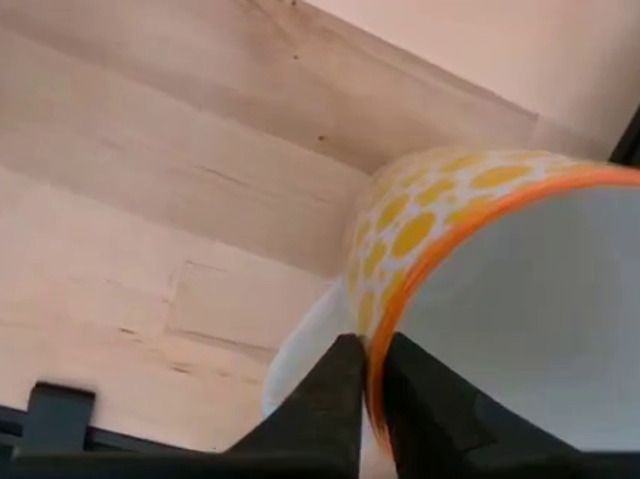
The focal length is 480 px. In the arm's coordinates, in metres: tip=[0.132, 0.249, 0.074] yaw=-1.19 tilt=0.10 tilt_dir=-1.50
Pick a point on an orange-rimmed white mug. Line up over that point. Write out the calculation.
Orange-rimmed white mug: at (562, 271)
Where the gripper would land: (334, 228)
Gap right in the picture ≈ 0.058 m
Gap up in the picture ≈ 0.007 m, after correcting for the viewing angle (in raw pixels, the point is below the landing spot)
Picture right, in the arm's axes = (cos(yaw), sin(yaw)) = (cos(-1.19), sin(-1.19)) = (0.372, -0.928)
Picture up, in the arm's axes = (-sin(yaw), cos(yaw)) = (0.928, 0.372)
Move = gap right × picture right + gap up × picture up = 0.058 × (0.372, -0.928) + 0.007 × (0.928, 0.372) = (0.028, -0.051) m
Target = tip + move = (0.132, 0.249) + (0.028, -0.051) = (0.160, 0.198) m
Distance to move = √(0.028² + (-0.051)²) = 0.058 m
Lined up before moving (within 0.02 m)? 0.058 ≥ 0.02, so no
